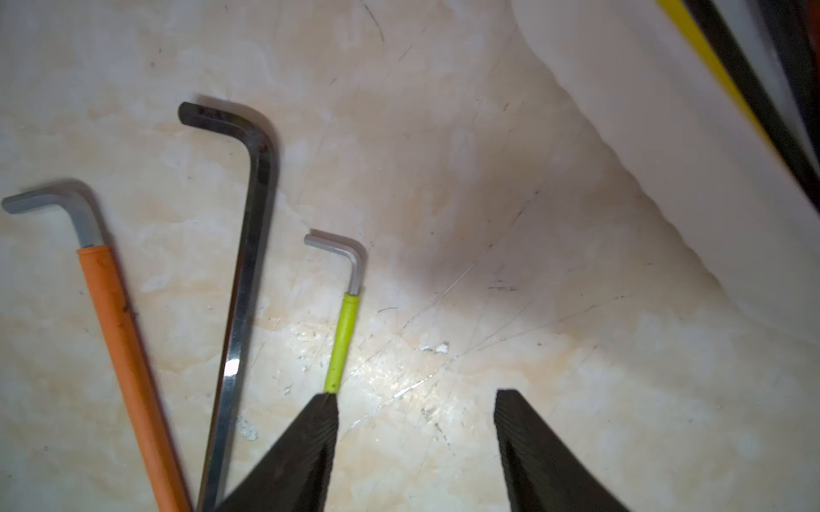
<question>what's the forward distance to the hex key near <206, 118> from the fingertips along the gripper's pointing direction
I need it in cm.</question>
<answer>Roughly 8.3cm ahead of the tips.</answer>
<question>Which way to the hex key near <206, 118> from the tool tip, left or right?</question>
<answer>Left, that's it.</answer>
<question>vertical offset, wrist-cam image, gripper line to the hex key near <206, 118>
I need it in cm.</question>
<answer>I'd say 8.1cm up.</answer>
